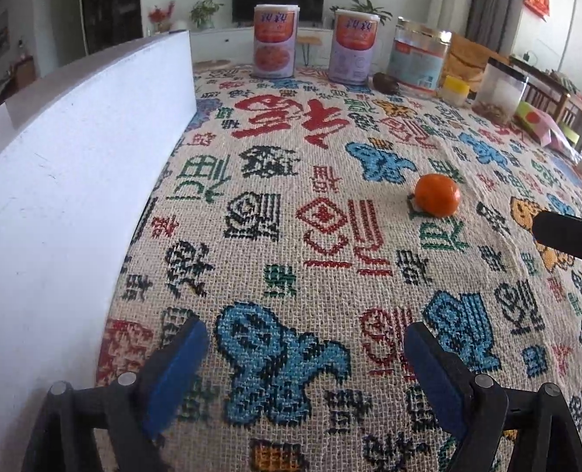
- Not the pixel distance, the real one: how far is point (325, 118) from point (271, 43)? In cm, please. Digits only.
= 17.0
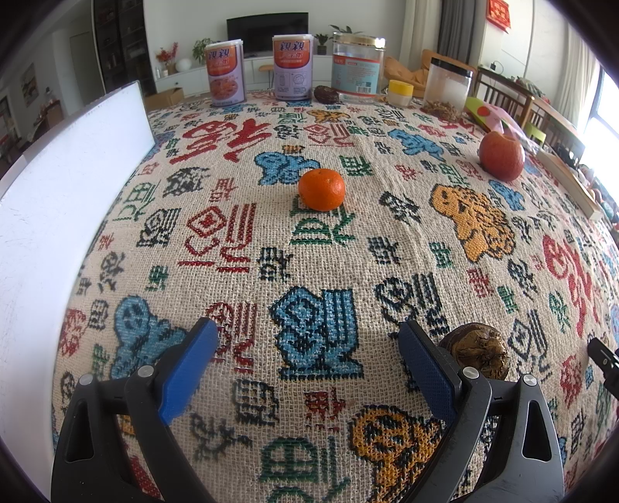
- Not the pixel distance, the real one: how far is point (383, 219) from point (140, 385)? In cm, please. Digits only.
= 17.0
